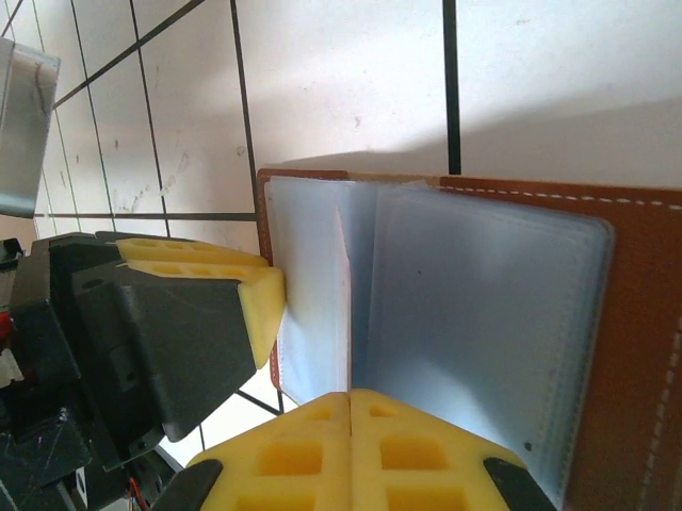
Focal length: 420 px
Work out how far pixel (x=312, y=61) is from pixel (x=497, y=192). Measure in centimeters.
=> 8.7
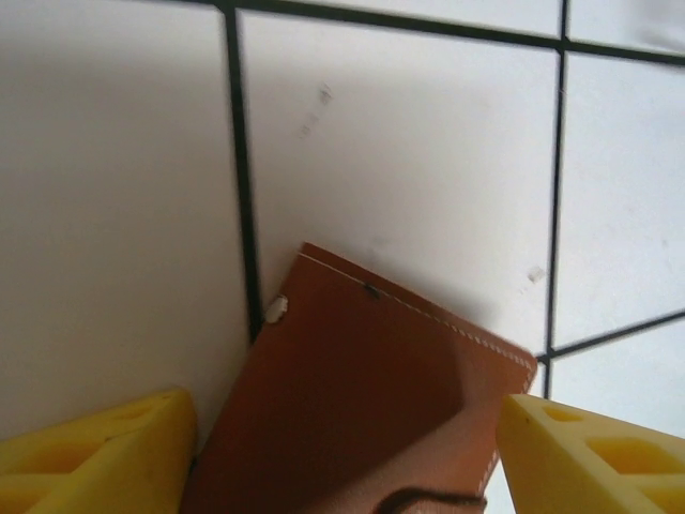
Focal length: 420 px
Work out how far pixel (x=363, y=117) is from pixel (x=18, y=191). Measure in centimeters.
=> 7.2
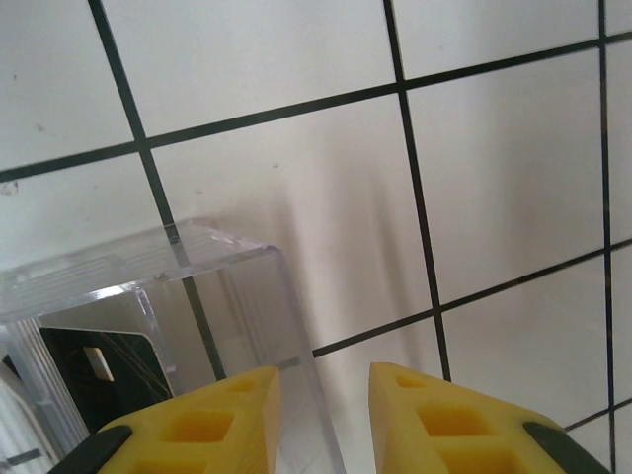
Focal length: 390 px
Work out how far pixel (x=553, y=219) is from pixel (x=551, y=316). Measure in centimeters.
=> 5.1
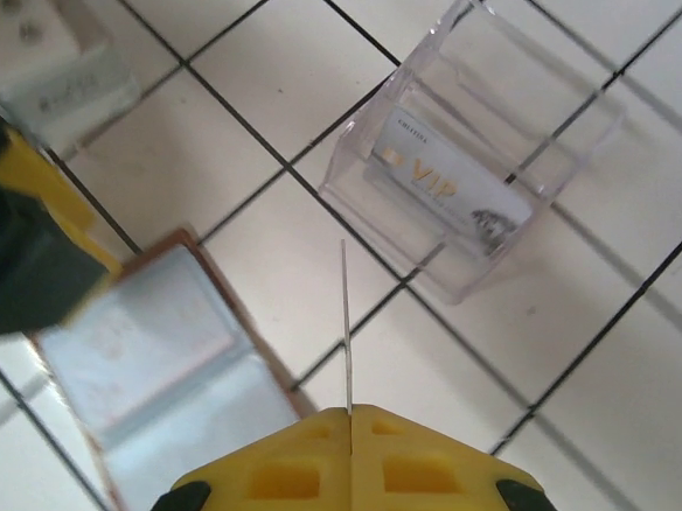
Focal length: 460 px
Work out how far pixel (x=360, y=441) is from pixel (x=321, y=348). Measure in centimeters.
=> 18.8
